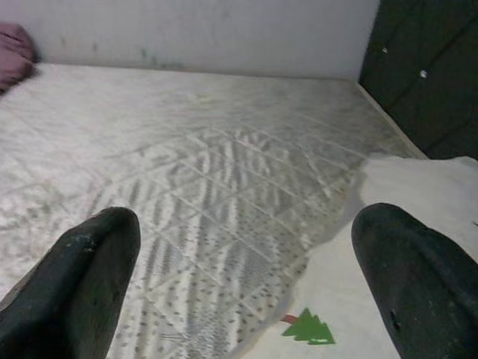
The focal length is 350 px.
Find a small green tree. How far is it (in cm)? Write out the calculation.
Location: (309, 327)
Opposite edges: (293, 320), (323, 345)
Apparent size = √((323 − 293)² + (345 − 320)²) = 39 px
Physical size ≈ 3.6 cm
Distance = focal length × physical size ÷ apparent size = 350 × 3.6 ÷ 39 = 32.3 cm
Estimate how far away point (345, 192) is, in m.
0.73
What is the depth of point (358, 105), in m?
1.12
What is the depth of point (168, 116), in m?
0.97
